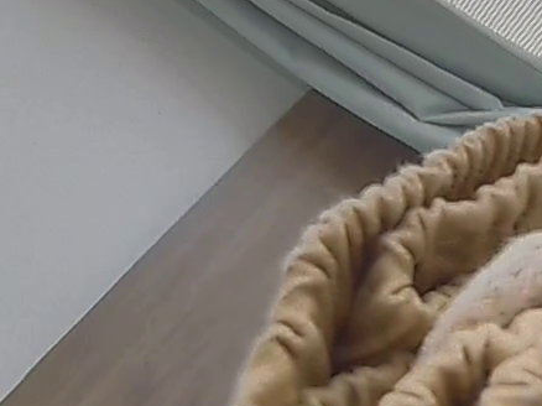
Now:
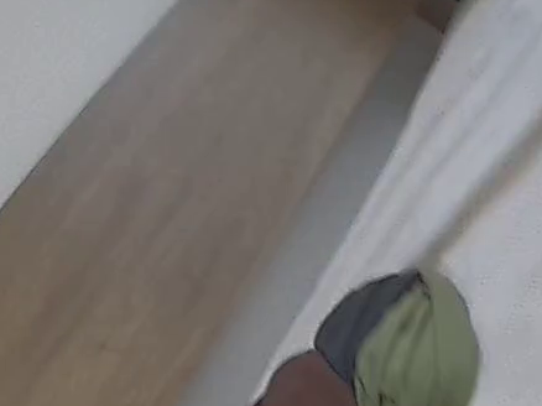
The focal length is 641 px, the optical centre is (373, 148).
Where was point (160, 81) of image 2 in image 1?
[179, 279]
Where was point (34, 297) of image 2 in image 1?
out of view
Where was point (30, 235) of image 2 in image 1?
out of view
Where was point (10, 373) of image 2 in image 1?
out of view
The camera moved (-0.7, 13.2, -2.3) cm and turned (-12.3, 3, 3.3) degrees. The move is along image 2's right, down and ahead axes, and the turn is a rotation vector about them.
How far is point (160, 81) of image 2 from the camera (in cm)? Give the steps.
In image 1: (179, 279)
Lens distortion: too large to triangulate
Depth ≈ 109.1 cm
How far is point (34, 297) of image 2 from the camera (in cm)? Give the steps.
In image 1: out of view, so can't triangulate
Depth ≈ 87.7 cm
